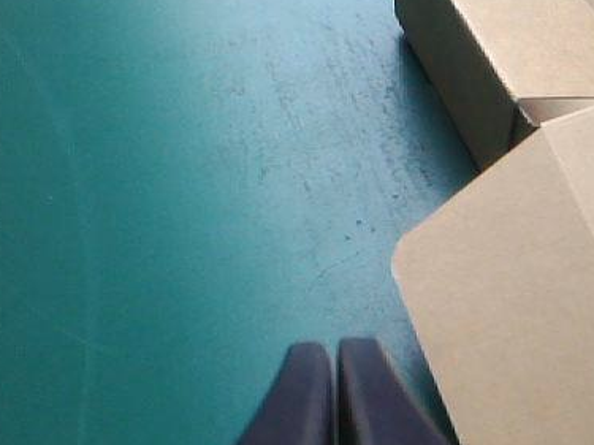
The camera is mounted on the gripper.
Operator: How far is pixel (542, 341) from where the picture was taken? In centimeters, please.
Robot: 32.2 centimeters
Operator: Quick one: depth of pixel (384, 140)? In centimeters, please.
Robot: 52.4 centimeters
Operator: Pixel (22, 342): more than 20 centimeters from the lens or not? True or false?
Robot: true
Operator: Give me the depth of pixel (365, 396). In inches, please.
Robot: 3.8 inches
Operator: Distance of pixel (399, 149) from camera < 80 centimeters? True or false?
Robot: true
